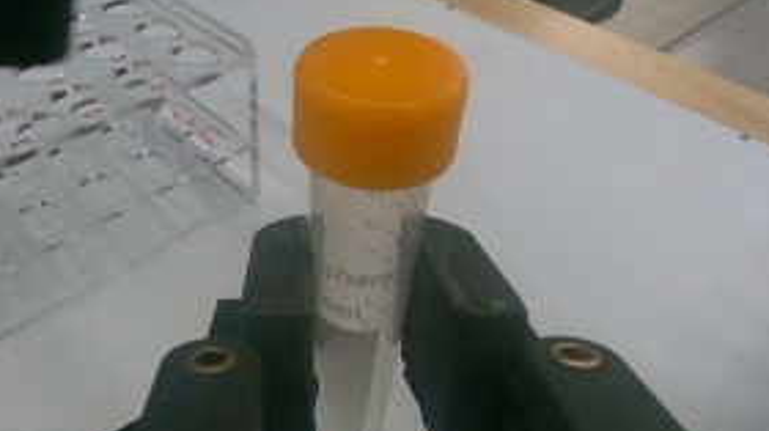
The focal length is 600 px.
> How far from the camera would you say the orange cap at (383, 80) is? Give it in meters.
about 0.06 meters
